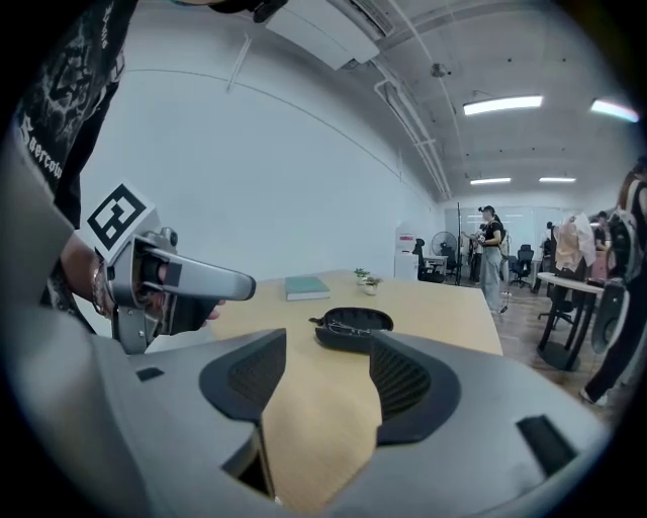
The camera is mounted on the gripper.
How far from the camera would you say the point at x=261, y=195 is?
A. 1.86 m
B. 3.85 m
C. 0.90 m
D. 0.44 m
C
Which of the point at x=290, y=211 and the point at x=403, y=275 is at the front, depth-wise?
A. the point at x=290, y=211
B. the point at x=403, y=275
A
Is the point at x=408, y=208 farther from the camera than the point at x=316, y=203?
A. No
B. Yes
B
Range to the point at x=330, y=173?
A. 0.42 m
B. 2.26 m
C. 0.73 m
D. 1.28 m
D
Depth reading at the point at x=387, y=190?
A. 2.02 m
B. 1.09 m
C. 3.74 m
D. 0.59 m
A
